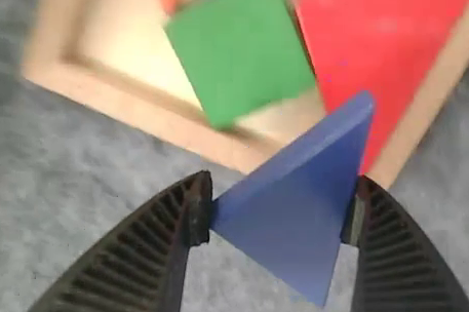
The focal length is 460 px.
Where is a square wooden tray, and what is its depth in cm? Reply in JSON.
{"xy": [100, 50], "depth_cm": 14.6}
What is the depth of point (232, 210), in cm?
11.2
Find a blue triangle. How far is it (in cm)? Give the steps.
Location: (282, 215)
Edge pixels: (249, 175), (349, 201)
Apparent size = sqrt((349 - 249)^2 + (201 - 175)^2) = 103 px
True size: about 2.6 cm
Distance = focal length * true size / apparent size = 460 * 2.6 / 103 = 11.6 cm
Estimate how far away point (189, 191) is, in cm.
11.2
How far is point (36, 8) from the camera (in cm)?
14.2
